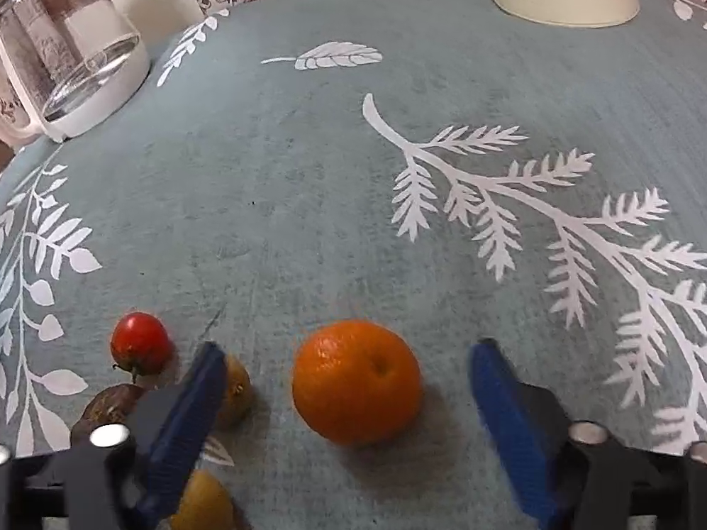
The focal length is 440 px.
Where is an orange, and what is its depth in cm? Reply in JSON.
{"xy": [358, 387], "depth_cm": 11.6}
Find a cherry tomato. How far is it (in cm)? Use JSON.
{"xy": [141, 346], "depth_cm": 16.5}
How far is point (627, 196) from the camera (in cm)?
15.8
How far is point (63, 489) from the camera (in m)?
0.057
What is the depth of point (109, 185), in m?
0.289
